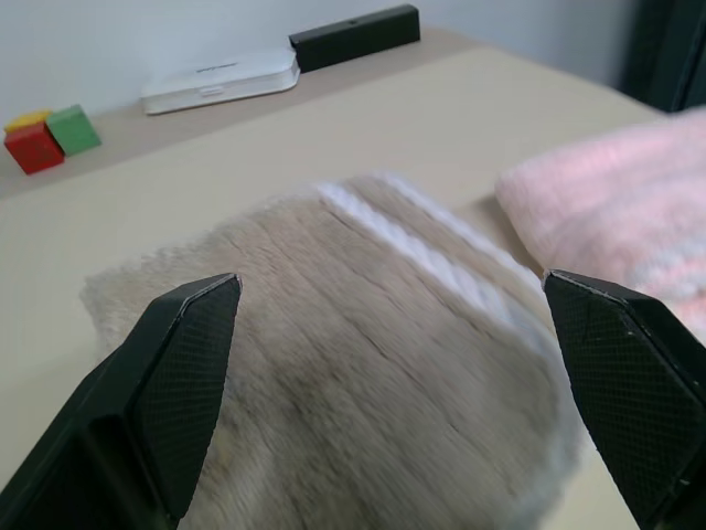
Looking at this photo, is the spot at pixel <545, 436> or the spot at pixel <378, 219> farther from where the picture was taken? -> the spot at pixel <378, 219>
Determine whether the spot at pixel <267, 222> is positioned farther from the camera than the spot at pixel <487, 314>. -> yes
Which is further off, the spot at pixel <616, 389> or the spot at pixel <276, 94>? -> the spot at pixel <276, 94>
How much distance separates the camera from the spot at pixel <568, 154> (centimetres)? -> ~24.8 cm
So how far is the spot at pixel <267, 222> from the spot at pixel <276, 94> (centimetres)? -> ~44.6 cm
The spot at pixel <545, 436> is how far from the spot at pixel <378, 219> (centimetres)? -> ~8.2 cm
